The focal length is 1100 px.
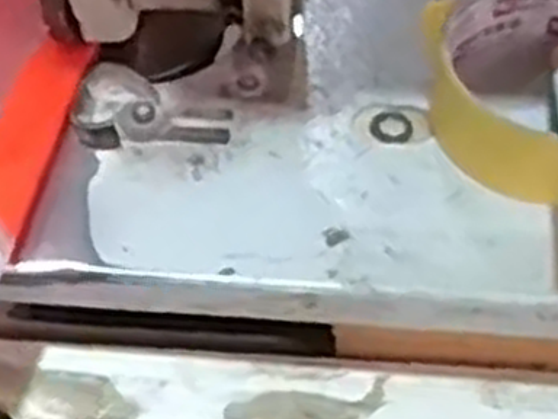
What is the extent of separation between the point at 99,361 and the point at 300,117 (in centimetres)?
10.9

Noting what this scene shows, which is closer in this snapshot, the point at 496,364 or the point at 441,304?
the point at 441,304

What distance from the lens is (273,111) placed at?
0.382 metres

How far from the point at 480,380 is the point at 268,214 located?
9.3cm

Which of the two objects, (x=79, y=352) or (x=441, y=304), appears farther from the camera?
(x=79, y=352)

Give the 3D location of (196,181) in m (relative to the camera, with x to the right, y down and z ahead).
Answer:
(-0.027, -0.009, 0.364)

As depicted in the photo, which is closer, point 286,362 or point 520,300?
point 520,300

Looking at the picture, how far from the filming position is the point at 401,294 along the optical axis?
0.336 m

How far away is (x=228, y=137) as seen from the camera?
0.375 meters

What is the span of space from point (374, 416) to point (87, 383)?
98 millimetres

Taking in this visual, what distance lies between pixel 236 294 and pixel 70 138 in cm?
8.0

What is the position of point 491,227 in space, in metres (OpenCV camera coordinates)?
(0.066, 0.006, 0.351)

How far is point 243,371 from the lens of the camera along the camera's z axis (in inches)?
14.90

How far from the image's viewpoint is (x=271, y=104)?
0.385m

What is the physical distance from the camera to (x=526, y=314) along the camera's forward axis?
13.27 inches

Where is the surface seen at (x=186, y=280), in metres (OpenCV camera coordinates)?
(-0.029, 0.022, 0.341)

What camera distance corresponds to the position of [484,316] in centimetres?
33.8

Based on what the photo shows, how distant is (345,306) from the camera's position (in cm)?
34.3

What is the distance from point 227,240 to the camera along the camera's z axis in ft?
1.138

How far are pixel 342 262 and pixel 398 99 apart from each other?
2.89 inches

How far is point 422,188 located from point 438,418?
0.076 m
